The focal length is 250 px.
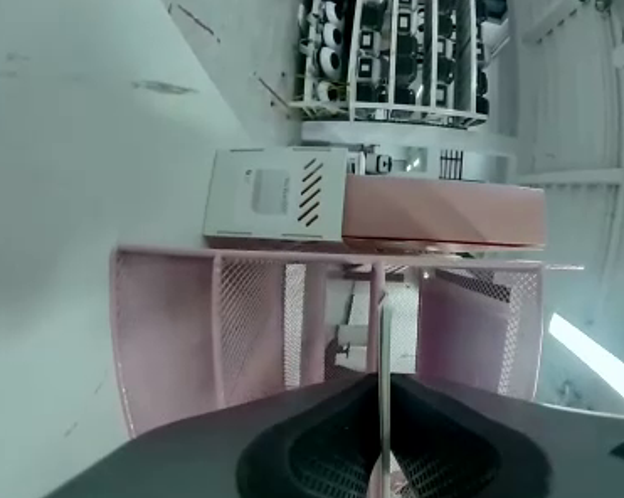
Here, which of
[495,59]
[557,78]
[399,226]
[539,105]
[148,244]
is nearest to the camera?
[148,244]

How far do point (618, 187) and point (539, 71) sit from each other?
6.450 feet

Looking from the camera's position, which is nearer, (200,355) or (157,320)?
(157,320)

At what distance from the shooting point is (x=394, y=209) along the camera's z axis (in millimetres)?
209

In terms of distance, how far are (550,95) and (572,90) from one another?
380mm

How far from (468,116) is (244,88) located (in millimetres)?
2060

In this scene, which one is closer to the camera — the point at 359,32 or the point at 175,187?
the point at 175,187

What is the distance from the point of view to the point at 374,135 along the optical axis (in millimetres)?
2648

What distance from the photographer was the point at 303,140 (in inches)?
112.08

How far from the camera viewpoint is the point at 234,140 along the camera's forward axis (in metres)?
0.264

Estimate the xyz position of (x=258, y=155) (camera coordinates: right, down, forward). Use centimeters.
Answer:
(-5.1, -8.4, 22.9)

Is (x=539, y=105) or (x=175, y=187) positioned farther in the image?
(x=539, y=105)

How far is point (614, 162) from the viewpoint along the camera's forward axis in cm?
104.2

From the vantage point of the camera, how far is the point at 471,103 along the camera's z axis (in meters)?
1.970

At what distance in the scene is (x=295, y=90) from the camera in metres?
2.420

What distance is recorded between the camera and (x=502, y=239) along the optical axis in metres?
0.185

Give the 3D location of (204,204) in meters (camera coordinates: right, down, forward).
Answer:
(-0.098, -0.039, 0.230)

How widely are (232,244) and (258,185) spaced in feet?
0.193

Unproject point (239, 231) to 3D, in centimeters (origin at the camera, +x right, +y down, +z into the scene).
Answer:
(-6.3, -1.5, 22.4)

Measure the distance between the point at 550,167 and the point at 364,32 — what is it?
2.547 metres

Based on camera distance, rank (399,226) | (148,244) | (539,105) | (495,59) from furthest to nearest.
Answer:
(495,59) > (539,105) > (399,226) > (148,244)

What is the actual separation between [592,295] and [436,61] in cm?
279.5

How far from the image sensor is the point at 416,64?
2163 millimetres
